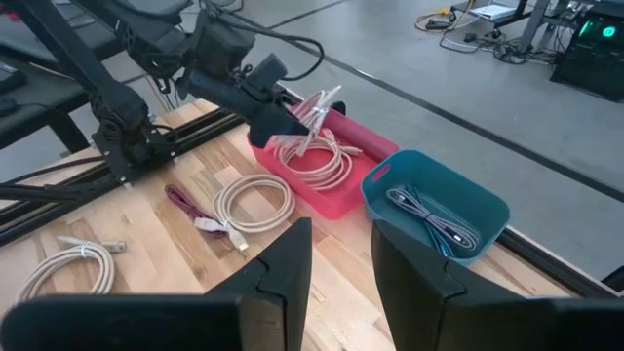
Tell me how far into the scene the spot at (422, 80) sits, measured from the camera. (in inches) 102.3 inches.
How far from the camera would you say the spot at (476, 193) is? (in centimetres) 49.6 centimetres.
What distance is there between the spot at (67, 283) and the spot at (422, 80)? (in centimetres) 264.7 centimetres.
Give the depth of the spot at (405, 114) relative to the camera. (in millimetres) 2294 millimetres.
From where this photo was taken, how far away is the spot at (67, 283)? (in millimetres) 504 millimetres.
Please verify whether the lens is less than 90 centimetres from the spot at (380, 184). Yes.
